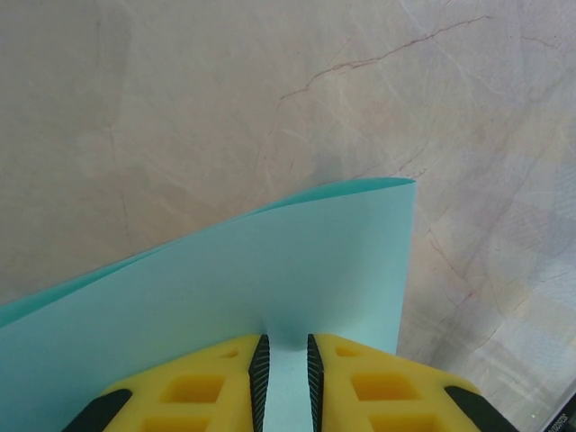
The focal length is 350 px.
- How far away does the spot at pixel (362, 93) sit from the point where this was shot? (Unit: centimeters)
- Close to 8.2 cm.
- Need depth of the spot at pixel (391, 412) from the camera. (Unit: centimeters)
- Around 5.5 cm.
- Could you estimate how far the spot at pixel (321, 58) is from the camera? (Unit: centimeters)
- 7.3 cm.
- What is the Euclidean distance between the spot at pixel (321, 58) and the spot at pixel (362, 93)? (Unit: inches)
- I'd say 0.6 in.
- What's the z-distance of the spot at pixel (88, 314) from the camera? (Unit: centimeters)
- Estimated at 6.3 cm.
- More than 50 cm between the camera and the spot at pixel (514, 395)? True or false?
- false
